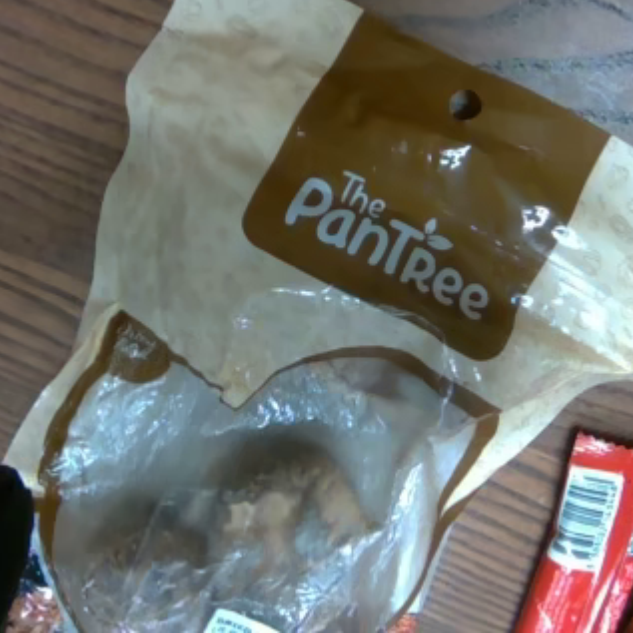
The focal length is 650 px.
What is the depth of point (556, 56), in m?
0.165
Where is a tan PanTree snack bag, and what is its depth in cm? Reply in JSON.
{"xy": [402, 260], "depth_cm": 15.4}
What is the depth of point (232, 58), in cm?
16.0
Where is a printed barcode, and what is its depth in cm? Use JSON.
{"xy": [592, 492], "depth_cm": 18.9}
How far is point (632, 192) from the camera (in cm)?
15.9
